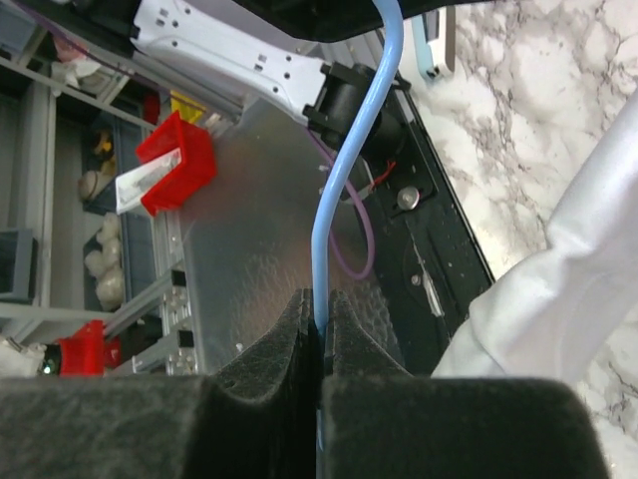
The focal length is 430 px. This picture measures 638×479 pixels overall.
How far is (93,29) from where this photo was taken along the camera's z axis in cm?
43.4

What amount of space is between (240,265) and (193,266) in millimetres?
132

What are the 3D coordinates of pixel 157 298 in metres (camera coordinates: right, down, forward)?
(-0.307, 0.113, 0.838)

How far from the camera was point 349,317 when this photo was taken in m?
0.110

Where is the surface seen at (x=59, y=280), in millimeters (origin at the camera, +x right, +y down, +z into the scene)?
(-1246, 199, 2128)

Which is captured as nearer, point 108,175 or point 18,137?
point 18,137

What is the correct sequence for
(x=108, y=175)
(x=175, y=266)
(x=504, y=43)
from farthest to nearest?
(x=108, y=175), (x=175, y=266), (x=504, y=43)

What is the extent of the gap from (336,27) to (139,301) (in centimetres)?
83.5

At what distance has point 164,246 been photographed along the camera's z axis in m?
0.863

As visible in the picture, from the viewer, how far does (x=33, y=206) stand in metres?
1.971

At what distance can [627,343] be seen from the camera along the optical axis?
14.00 inches

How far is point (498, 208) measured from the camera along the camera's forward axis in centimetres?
45.5

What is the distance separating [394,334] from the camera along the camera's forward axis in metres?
0.501

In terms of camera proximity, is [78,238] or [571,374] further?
[78,238]

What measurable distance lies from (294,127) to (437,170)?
27.2 cm

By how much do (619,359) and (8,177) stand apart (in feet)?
8.339

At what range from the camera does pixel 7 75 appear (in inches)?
88.88

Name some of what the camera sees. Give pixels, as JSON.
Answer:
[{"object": "wire", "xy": [342, 166]}]
